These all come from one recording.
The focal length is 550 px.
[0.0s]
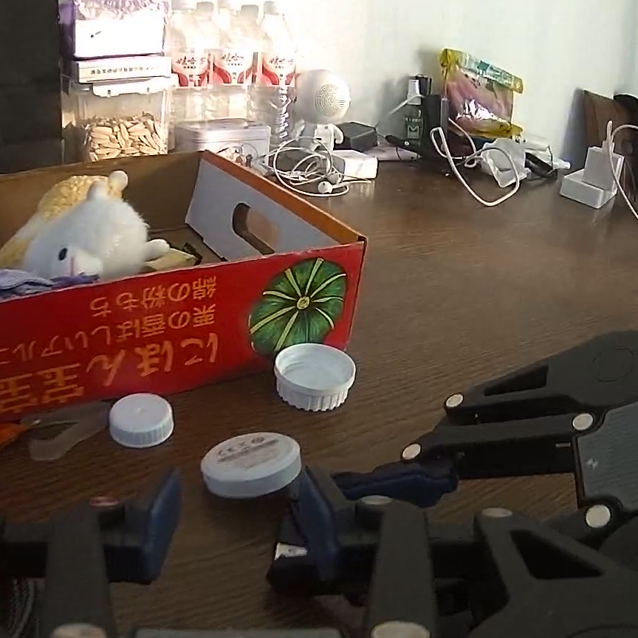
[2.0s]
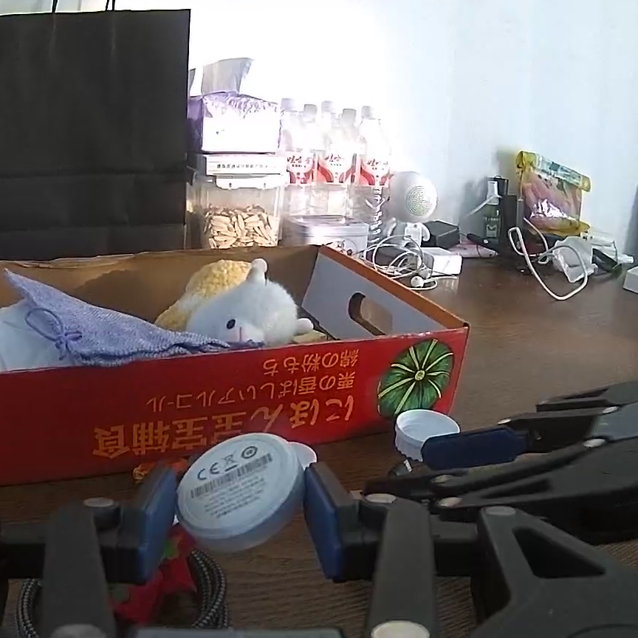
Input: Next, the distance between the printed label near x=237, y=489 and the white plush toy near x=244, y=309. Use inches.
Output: ~8.2in
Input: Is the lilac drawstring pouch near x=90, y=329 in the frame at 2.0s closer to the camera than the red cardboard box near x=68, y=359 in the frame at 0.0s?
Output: no
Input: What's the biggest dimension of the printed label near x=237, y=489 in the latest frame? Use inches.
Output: ~0.8in
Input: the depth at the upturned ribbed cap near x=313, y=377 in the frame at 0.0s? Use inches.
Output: ~10.7in
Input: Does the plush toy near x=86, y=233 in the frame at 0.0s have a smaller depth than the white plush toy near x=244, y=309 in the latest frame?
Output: yes
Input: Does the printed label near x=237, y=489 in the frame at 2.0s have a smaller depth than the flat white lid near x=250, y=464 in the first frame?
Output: yes
